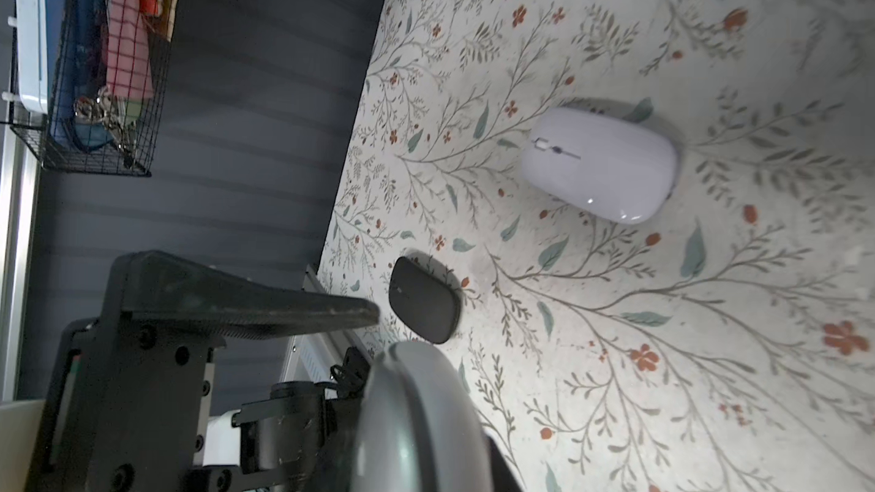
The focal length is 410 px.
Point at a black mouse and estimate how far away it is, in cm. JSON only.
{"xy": [423, 301], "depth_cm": 39.7}
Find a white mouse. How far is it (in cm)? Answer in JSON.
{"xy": [599, 161], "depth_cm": 26.0}
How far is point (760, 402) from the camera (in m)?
0.201
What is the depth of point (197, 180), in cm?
57.5
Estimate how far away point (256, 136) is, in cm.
59.4
